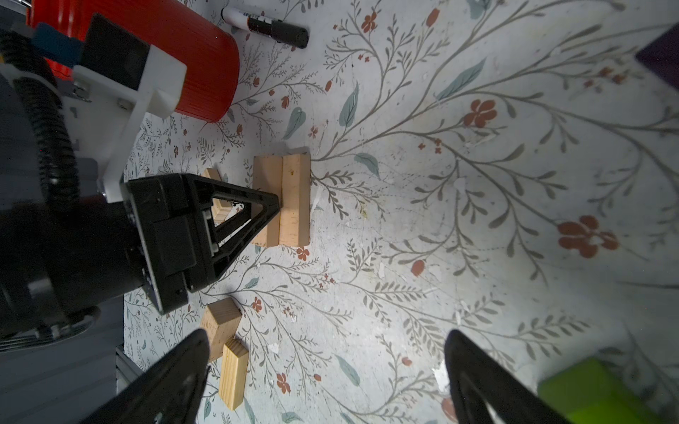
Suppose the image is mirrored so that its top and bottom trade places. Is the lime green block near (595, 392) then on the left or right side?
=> right
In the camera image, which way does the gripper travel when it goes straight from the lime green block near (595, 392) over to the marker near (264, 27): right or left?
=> left
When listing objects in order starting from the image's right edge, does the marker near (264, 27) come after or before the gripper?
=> after
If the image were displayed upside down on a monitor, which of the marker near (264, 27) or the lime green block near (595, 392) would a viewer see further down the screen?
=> the marker
